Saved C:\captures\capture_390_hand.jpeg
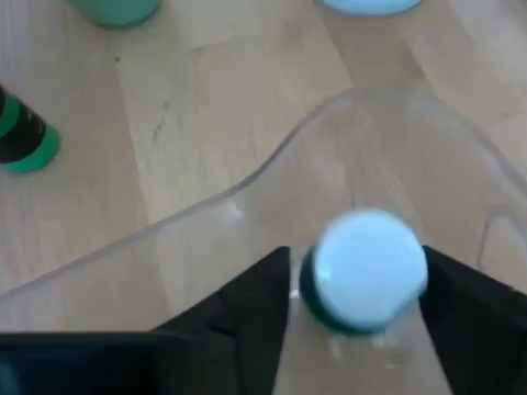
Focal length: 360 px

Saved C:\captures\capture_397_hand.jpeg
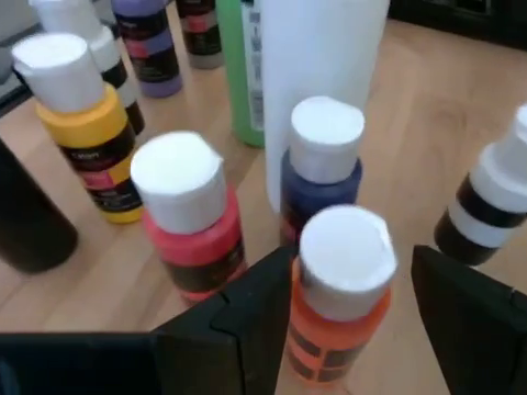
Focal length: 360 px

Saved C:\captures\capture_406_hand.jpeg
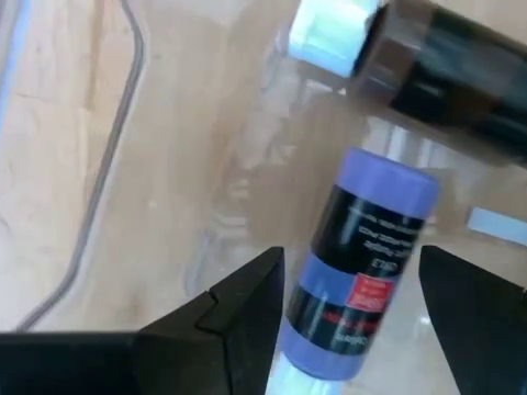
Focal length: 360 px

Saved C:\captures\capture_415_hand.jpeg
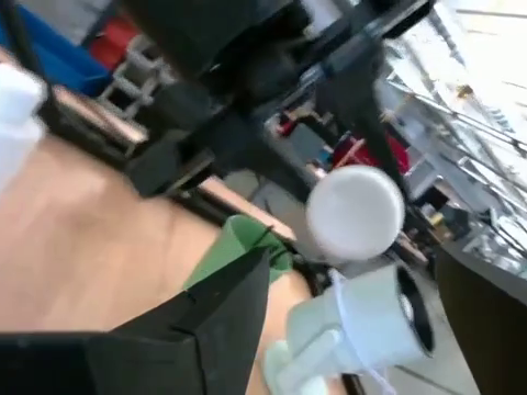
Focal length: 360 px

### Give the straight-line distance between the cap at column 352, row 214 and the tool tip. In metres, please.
0.016m.

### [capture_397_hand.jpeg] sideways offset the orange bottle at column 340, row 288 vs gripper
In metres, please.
0.004m to the left.

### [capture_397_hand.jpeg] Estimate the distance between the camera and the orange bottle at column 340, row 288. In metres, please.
0.089m.

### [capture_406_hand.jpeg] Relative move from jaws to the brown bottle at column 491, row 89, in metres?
0.037m to the right, then 0.050m up, then 0.006m forward.

